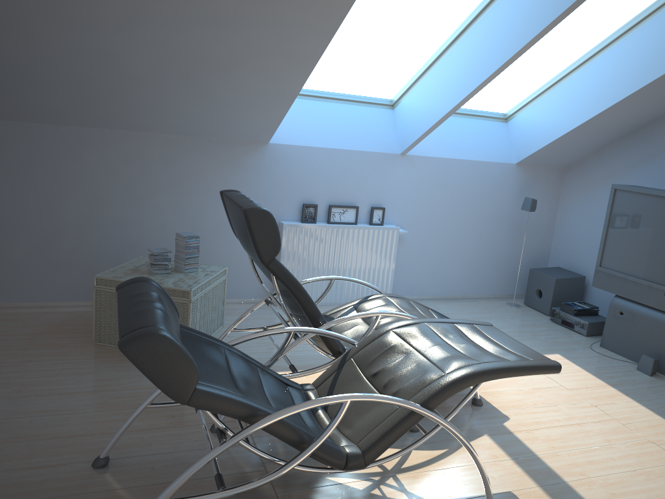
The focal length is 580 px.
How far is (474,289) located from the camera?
6346 millimetres

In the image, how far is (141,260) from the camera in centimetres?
463

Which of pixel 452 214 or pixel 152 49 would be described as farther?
pixel 452 214

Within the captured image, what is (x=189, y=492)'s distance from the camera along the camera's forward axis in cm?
265

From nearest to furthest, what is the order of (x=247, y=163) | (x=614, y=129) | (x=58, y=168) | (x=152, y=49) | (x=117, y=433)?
(x=117, y=433) → (x=152, y=49) → (x=58, y=168) → (x=247, y=163) → (x=614, y=129)

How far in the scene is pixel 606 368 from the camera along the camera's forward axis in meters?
4.70

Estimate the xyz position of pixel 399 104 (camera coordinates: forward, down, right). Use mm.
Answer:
(5674, -1424, 662)

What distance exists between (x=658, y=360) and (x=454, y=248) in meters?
2.19

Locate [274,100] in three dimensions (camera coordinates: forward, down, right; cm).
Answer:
(443, -115, -45)

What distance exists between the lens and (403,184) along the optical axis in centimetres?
574

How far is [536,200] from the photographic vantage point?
5989mm

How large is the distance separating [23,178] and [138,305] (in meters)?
2.94

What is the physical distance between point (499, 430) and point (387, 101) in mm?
3468

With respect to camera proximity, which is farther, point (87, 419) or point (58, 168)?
point (58, 168)

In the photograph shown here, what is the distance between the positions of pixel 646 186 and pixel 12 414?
5.45m

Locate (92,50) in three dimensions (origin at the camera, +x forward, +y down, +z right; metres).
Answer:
(3.64, -1.26, -1.52)

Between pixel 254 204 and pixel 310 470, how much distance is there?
1.42 meters

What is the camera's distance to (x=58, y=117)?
4.43m

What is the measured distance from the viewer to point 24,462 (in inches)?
108

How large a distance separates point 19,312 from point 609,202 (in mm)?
5107

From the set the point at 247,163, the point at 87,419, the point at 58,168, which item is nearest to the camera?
the point at 87,419

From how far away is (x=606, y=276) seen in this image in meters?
5.19

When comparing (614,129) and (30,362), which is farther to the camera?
(614,129)
